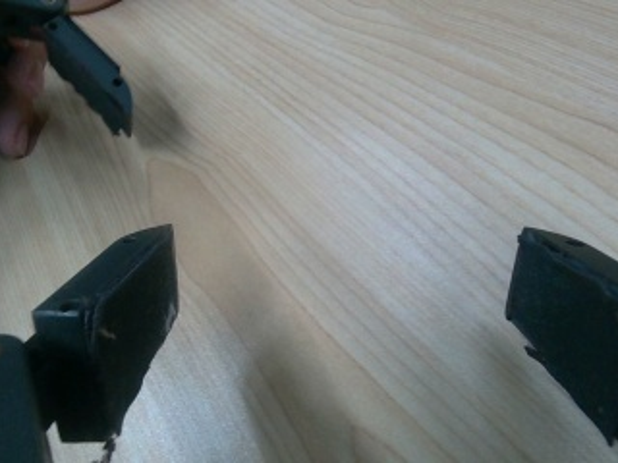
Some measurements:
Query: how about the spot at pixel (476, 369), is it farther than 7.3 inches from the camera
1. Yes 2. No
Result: 2.
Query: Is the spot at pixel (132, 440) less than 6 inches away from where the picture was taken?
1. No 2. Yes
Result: 2.
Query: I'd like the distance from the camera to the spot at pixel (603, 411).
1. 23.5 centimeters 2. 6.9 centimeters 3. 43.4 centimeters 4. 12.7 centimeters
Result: 2.
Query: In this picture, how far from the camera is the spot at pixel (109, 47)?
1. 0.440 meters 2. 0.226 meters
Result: 2.
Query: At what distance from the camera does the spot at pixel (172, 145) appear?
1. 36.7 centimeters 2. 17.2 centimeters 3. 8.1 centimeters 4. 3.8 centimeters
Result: 2.
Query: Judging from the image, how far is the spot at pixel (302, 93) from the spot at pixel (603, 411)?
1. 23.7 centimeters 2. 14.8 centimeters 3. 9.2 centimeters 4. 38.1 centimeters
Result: 2.
